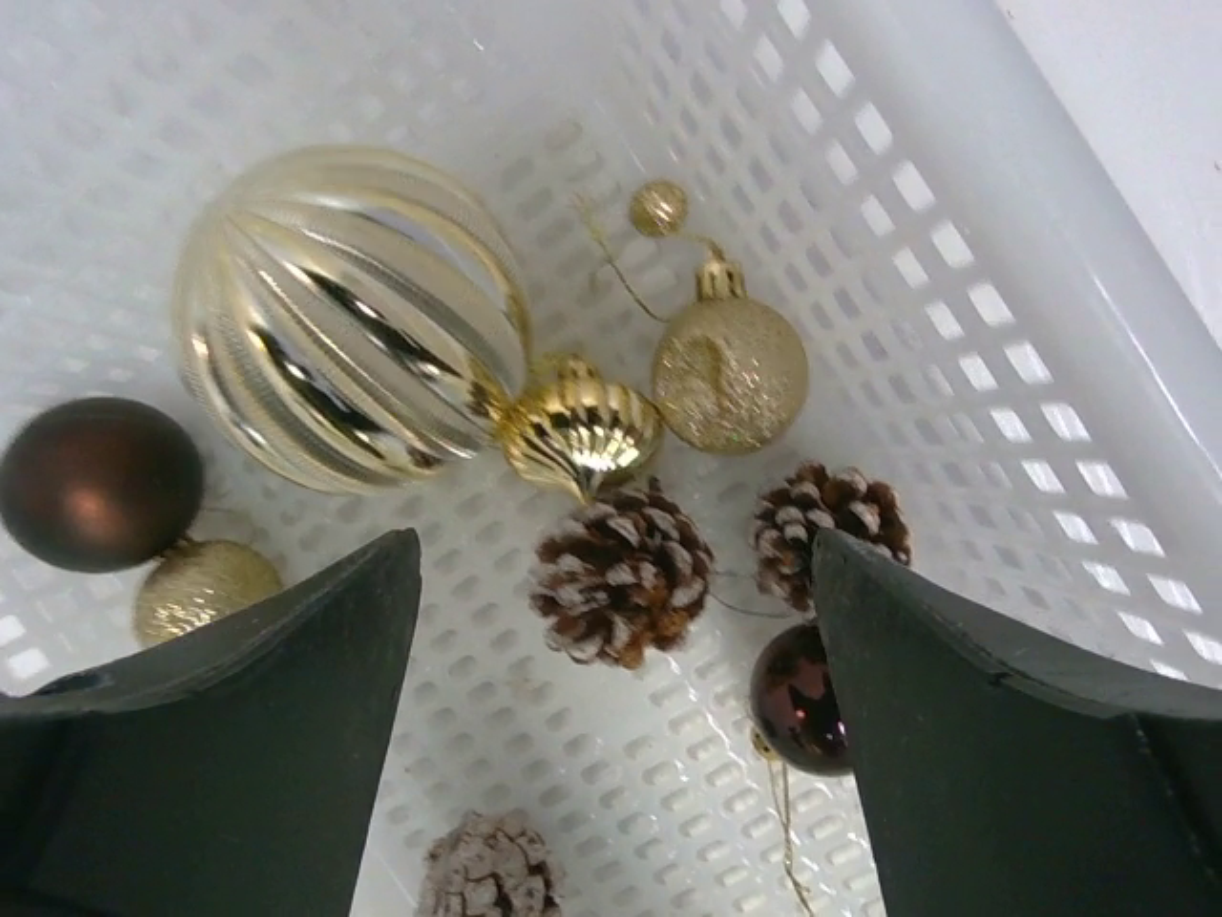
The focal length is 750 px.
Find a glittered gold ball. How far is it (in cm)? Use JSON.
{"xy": [205, 581], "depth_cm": 19.6}
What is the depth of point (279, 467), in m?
0.155
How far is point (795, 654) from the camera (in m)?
0.180
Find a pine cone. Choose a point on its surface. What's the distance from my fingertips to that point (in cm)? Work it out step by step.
Where the fingertips would meet: at (613, 548), depth ≈ 14.9 cm
Pine cone: at (625, 568), depth ≈ 17.0 cm
Ahead = object depth - fingertip depth = 17.0 - 14.9 = 2.1 cm
Right of the fingertips ≈ 0.2 cm
Down from the fingertips ≈ 0.7 cm
Distance = √(ahead² + right² + down²) = √(2.1² + 0.2² + 0.7²) = 2.2 cm
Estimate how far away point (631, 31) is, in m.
0.157
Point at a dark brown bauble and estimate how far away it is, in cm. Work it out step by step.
Position in the image: (104, 476)
Opposite edges: (102, 398), (102, 572)
Size in the image = 572 - 398 = 174 px
True size ≈ 4.5 cm
Depth = focal length · true size / size in the image = 750 · 4.5 / 174 = 19.4 cm
